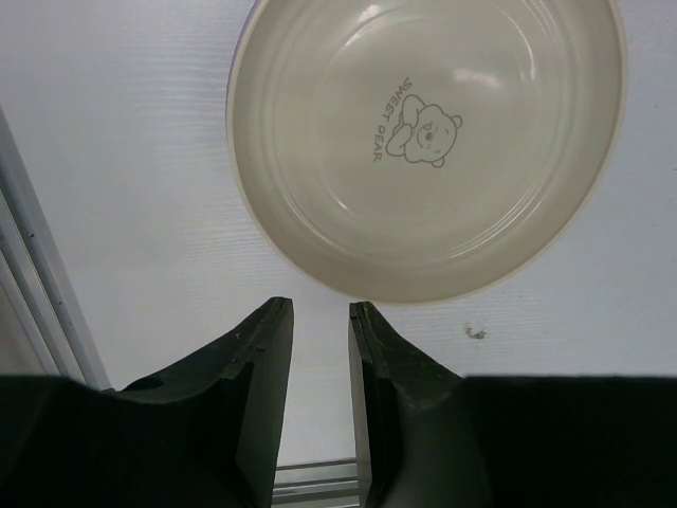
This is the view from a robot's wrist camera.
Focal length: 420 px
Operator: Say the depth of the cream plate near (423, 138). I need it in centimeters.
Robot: The cream plate near (423, 138) sits about 22.4 cm away.
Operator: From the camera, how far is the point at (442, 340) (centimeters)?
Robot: About 32.1 cm from the camera.
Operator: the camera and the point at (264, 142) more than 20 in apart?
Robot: nope
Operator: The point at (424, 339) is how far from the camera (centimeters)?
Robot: Estimated at 31.8 cm.
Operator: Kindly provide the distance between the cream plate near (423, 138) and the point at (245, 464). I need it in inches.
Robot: Roughly 7.5 in.
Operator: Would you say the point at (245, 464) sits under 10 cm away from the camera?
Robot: yep
